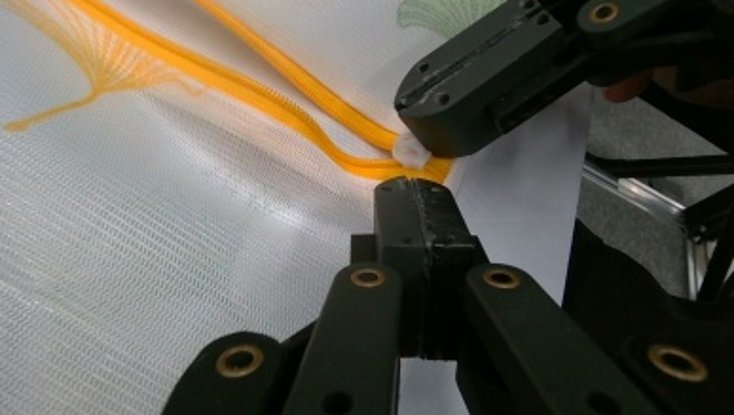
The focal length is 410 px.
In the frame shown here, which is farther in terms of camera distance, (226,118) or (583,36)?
(226,118)

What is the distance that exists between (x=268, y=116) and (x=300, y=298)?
52 millimetres

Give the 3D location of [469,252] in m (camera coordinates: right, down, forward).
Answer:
(0.018, 0.008, 0.072)

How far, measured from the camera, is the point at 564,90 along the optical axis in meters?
0.091

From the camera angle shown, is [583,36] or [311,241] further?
[311,241]

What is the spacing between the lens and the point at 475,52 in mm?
95

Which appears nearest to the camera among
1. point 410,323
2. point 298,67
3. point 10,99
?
point 410,323

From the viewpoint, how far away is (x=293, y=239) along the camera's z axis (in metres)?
0.102

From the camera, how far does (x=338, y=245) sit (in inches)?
4.12

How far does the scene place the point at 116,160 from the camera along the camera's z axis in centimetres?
9.7

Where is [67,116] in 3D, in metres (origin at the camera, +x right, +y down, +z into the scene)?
(-0.072, -0.022, 0.098)

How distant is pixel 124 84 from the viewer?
0.107m

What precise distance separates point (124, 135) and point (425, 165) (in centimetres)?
7.7

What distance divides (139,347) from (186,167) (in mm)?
43

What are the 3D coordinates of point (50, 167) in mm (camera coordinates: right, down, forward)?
(-71, -9, 91)

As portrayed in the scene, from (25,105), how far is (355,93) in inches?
3.30

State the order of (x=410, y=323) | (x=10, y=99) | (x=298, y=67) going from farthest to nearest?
(x=298, y=67) → (x=10, y=99) → (x=410, y=323)

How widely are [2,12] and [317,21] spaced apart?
3.31 inches

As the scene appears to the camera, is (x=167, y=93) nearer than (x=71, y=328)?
No

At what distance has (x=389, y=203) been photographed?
8.4cm

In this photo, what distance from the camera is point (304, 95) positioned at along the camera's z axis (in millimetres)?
122

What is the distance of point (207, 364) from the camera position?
0.174 ft

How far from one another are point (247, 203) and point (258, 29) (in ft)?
0.201
